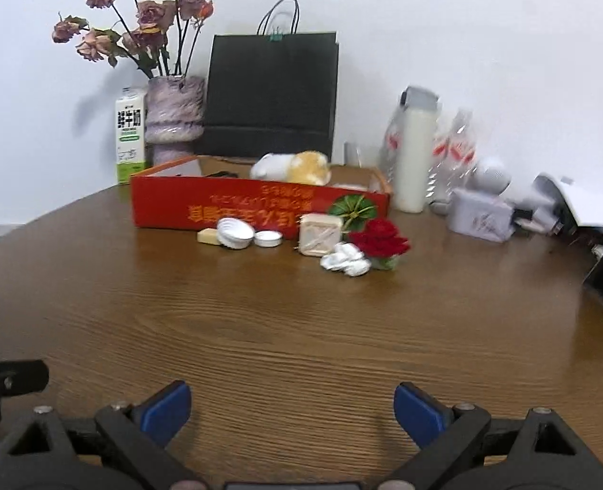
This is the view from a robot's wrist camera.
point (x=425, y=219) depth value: 58 cm
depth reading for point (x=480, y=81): 62 cm
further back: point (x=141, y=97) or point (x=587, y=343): Point (x=141, y=97)
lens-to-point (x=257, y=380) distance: 19 cm
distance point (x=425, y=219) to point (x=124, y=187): 60 cm
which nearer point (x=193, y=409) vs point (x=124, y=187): Point (x=193, y=409)
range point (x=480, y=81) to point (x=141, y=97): 71 cm
